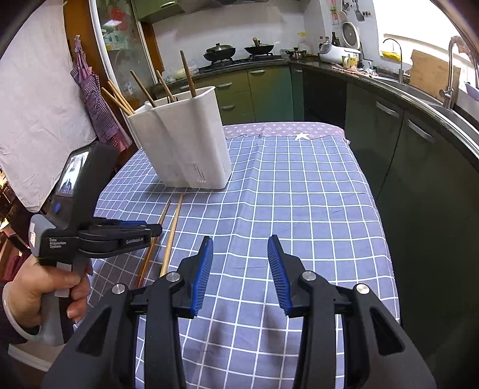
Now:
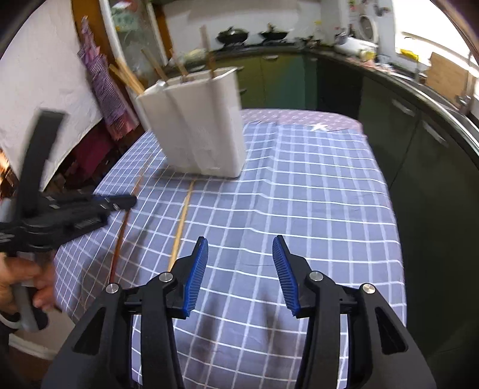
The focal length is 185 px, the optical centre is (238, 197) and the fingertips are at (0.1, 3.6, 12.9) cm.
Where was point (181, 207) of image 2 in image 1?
[172, 219]
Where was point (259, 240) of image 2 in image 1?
[245, 245]
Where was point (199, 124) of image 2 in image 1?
[184, 141]
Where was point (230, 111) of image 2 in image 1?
[211, 127]
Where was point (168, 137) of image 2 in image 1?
[157, 154]
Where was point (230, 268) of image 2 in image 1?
[217, 272]
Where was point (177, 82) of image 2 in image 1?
[163, 102]
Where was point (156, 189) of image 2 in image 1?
[148, 204]
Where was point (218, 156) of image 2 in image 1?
[204, 170]
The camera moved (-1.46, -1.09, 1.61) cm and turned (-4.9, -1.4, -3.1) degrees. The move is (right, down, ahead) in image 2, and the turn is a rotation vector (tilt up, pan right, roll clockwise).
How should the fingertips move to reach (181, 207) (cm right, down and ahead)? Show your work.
Same point in image 1: (172, 219)
Lens distortion: small
Without the rotation = (172, 219) rotated by (4.9, 1.4, 3.1) degrees = (177, 200)
Shift in y = 200 - 207 = -7 px, too small to triangulate
Depth ≈ 28.0 cm
Right of the camera ≈ -8.8 cm
Down from the camera ≈ 1.6 cm
From the fingertips = (right, down, depth) - fingertips = (-8.8, 1.6, 28.0) - (0.1, 3.6, 12.9) = (-8.9, -2.0, 15.1) cm
Would the fingertips close on that exact spot? no
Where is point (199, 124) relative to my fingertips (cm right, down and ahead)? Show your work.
Same point in image 1: (184, 141)
Lens distortion: small
Without the rotation = (184, 141) rotated by (4.9, 1.4, 3.1) degrees = (191, 121)
Shift in x = 191 - 199 = -8 px, too small to triangulate
Depth ≈ 22.4 cm
Right of the camera ≈ -5.1 cm
Down from the camera ≈ -9.4 cm
From the fingertips = (right, down, depth) - fingertips = (-5.1, -9.4, 22.4) - (0.1, 3.6, 12.9) = (-5.2, -13.0, 9.5) cm
Would the fingertips close on that exact spot? no
